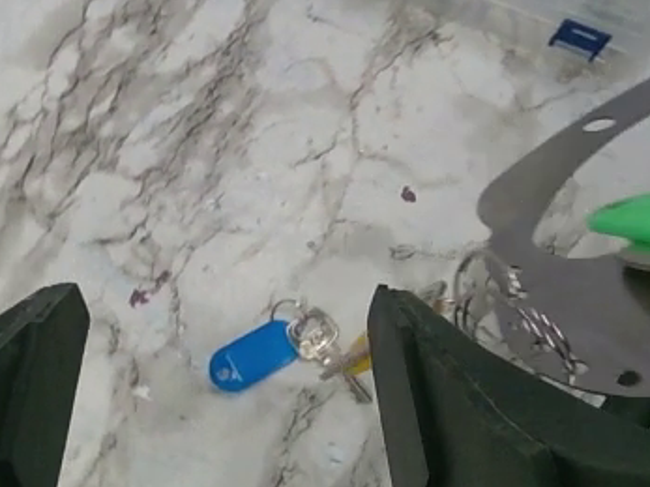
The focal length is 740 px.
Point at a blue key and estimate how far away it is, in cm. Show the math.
Pixel: (263, 351)
Edges: (212, 381), (287, 338)
Size in the image = sqrt((287 - 212)^2 + (381 - 338)^2) = 86 px
Physical size ≈ 4.2 cm
Distance = focal length * physical size / size in the image = 740 * 4.2 / 86 = 36.1 cm
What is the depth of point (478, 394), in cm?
8.9
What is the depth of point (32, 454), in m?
0.11
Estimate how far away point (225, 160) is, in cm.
39.7
